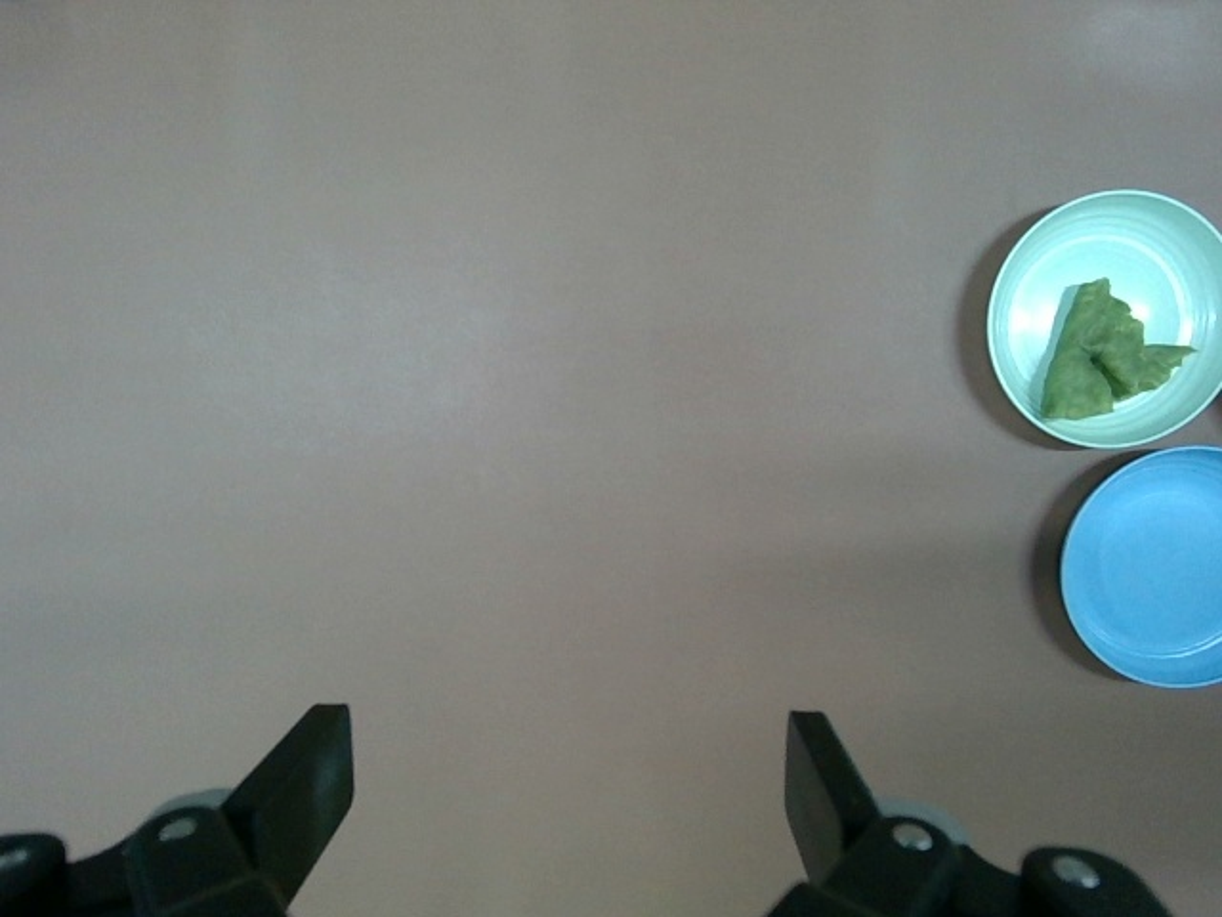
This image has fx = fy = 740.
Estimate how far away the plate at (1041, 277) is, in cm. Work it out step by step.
Real size ≈ 20.0 cm
Opposite edges: (1103, 191), (1103, 447)
Size in pixels = 447 - 191 = 256 px
Depth = focal length × real size / size in pixels = 740 × 20.0 / 256 = 57.8 cm
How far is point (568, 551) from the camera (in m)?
0.62
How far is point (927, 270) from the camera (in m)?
0.59
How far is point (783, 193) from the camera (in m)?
0.59
